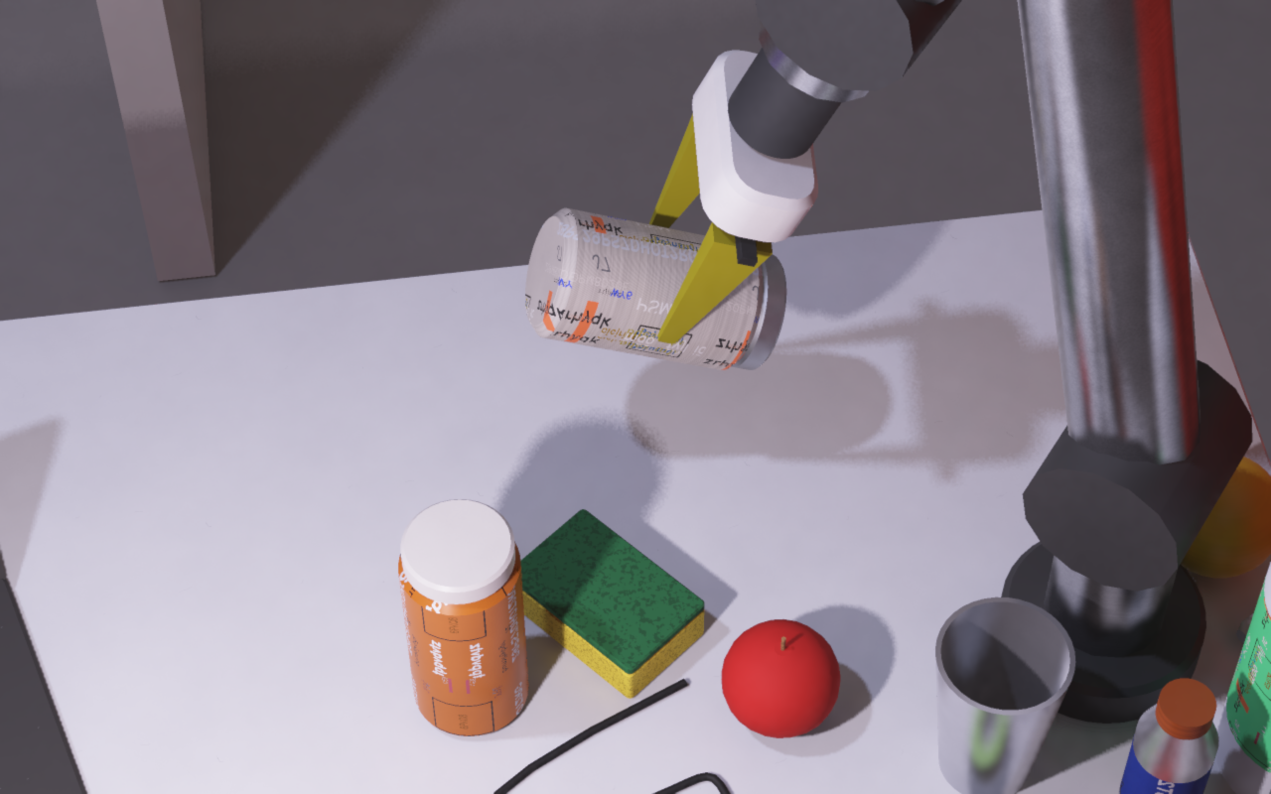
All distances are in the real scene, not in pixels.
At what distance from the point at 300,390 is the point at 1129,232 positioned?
609mm

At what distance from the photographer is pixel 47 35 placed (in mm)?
2853

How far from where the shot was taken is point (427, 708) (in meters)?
1.502

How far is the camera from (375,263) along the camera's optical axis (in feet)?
8.699

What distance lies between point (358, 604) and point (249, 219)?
1.179 m

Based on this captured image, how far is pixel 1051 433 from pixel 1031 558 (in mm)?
126

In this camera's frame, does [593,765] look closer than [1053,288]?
No

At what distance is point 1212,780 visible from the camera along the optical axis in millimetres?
1496

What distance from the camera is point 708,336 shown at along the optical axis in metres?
1.528

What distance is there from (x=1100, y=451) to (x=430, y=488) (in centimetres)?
44.3

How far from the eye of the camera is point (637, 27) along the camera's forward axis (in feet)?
9.377

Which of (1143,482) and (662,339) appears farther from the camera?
(662,339)

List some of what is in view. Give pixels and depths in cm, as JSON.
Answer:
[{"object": "jar", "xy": [637, 290], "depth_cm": 150.6}, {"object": "sponge", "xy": [609, 603], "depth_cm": 153.1}]

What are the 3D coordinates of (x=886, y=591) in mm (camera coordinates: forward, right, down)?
(1576, 148, 115)

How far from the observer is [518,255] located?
8.718 feet

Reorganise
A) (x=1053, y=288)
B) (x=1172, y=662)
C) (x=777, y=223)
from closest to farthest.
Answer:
1. (x=1053, y=288)
2. (x=777, y=223)
3. (x=1172, y=662)

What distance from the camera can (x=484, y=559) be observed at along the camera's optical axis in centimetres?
141.0

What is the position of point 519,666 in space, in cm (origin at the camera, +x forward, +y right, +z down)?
(148.6, -6.4, 15.0)
